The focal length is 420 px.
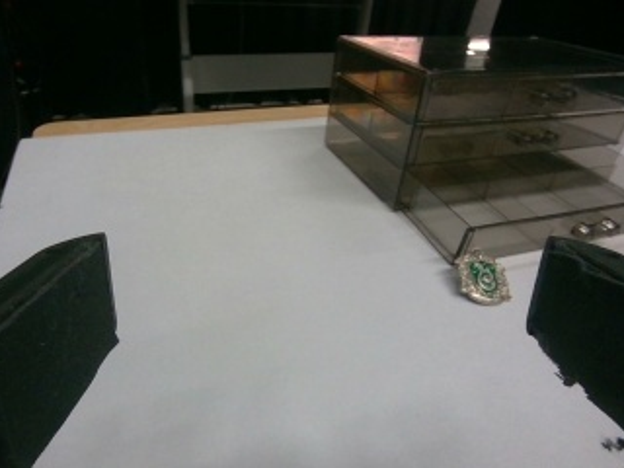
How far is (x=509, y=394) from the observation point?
0.207 metres

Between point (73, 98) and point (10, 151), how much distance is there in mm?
476

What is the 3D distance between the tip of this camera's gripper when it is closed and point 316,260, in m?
0.162

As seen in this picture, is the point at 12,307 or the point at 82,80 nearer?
the point at 12,307

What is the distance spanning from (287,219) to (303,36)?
178.1cm

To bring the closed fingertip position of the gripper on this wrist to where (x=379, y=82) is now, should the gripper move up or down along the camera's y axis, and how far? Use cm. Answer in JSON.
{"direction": "up", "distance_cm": 12.3}

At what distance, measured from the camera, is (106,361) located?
0.195m

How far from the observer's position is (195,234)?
0.284 m

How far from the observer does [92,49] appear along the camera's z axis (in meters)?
1.521

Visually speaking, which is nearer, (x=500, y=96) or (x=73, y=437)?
(x=73, y=437)

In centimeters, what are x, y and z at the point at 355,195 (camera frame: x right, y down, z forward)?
(3.5, -3.1, 34.9)

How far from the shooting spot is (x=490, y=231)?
0.904 feet

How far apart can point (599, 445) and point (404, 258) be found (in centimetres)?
13.7

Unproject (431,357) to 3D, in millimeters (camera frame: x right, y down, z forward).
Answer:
(61, 63, 220)

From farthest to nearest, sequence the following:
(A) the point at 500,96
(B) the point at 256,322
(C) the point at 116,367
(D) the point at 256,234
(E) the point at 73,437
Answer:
(A) the point at 500,96 → (D) the point at 256,234 → (B) the point at 256,322 → (C) the point at 116,367 → (E) the point at 73,437

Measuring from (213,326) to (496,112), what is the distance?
25.3 cm

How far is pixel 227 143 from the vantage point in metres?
0.412

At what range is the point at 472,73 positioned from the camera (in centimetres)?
29.5

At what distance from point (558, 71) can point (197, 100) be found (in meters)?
1.731

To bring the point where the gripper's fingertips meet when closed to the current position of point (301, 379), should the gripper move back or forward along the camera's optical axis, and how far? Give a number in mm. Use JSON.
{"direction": "forward", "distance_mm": 87}

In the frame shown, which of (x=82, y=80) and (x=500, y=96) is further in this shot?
(x=82, y=80)

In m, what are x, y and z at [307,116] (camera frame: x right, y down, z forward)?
(-0.007, -0.153, 0.549)

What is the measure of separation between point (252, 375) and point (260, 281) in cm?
6.7

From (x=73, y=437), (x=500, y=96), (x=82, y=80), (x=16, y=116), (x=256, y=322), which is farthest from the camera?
(x=82, y=80)

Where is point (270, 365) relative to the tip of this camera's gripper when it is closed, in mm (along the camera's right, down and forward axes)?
(-22, 56, 91)

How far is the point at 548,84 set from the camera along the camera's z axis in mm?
325

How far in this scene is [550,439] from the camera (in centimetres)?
19.0
